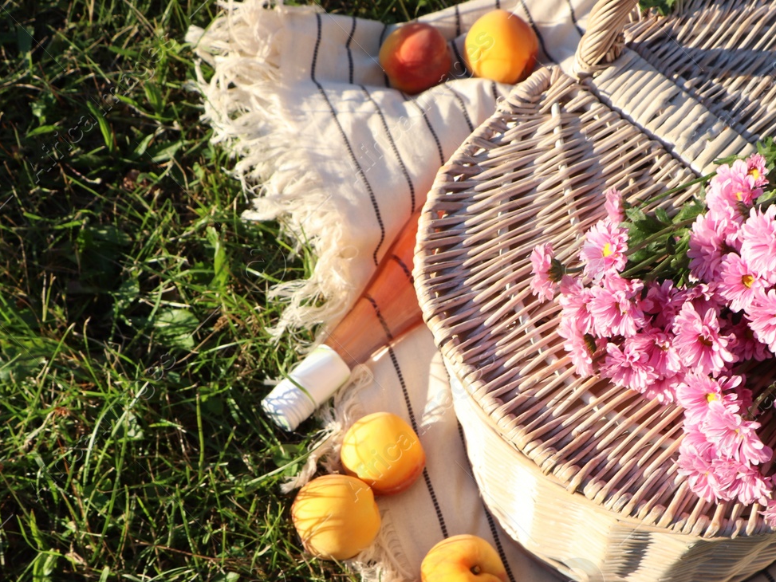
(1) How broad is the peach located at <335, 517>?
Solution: I'd estimate 2 in.
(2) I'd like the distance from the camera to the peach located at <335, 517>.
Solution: 34 in or so.
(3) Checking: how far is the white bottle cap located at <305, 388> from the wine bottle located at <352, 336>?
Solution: The distance is about 2 in.
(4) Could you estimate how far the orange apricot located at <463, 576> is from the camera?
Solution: Roughly 33 in.
